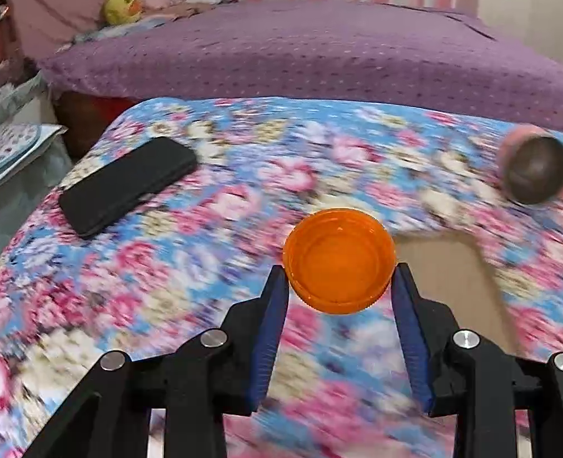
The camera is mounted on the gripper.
Estimate, in the real 3D scene, the distance from the black phone at (130, 185) to the table at (78, 326).

I get 6.0in.

What's nearer the camera in this picture, the table at (78, 326) or the orange bottle cap at (339, 260)?

Looks like the orange bottle cap.

Based on this photo, what's the distance between the purple bed at (317, 59) and the surface at (209, 211)?

Close to 29.5in.

Who is nearer to the camera, the surface at (69, 374) or the purple bed at (317, 59)?

Should be the surface at (69, 374).

I want the one farther from the camera, the surface at (61, 279) or the black phone at (130, 185).

Looks like the black phone at (130, 185).

What depth would a depth sensor at the camera report for the surface at (401, 309)?

Roughly 4.0in from the viewpoint.

